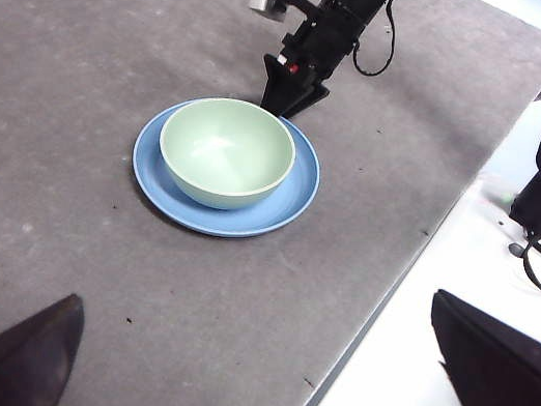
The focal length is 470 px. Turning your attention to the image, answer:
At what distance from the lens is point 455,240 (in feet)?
1.71

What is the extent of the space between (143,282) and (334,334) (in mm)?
177

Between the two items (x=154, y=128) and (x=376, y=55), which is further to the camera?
(x=376, y=55)

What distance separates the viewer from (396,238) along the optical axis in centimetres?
51.0

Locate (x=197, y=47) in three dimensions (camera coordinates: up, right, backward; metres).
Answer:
(0.224, -0.105, -0.669)

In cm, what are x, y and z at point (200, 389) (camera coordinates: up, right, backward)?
(-14.8, -5.5, -37.5)

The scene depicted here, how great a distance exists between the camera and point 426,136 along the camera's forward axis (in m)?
0.63

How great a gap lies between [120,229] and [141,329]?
0.349 ft

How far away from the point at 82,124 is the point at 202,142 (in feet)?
0.47

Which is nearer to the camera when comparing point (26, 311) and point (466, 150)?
point (26, 311)

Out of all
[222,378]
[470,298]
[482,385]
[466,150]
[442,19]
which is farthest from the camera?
[442,19]

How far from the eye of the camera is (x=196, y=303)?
1.377 ft

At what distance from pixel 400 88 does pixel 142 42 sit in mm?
375

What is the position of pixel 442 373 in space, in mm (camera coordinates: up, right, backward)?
(-150, 151, -423)

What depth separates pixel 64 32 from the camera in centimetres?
63.5

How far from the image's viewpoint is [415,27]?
817 millimetres

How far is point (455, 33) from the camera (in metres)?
0.82

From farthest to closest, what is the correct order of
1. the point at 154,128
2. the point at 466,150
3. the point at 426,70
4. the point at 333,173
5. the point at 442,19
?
the point at 442,19 > the point at 426,70 > the point at 466,150 > the point at 333,173 > the point at 154,128

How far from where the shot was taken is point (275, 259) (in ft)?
1.53

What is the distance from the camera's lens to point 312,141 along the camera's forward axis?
1.926 feet

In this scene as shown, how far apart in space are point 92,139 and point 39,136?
2.17 inches

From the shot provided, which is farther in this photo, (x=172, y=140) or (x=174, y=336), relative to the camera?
(x=172, y=140)

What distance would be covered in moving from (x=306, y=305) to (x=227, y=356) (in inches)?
3.48
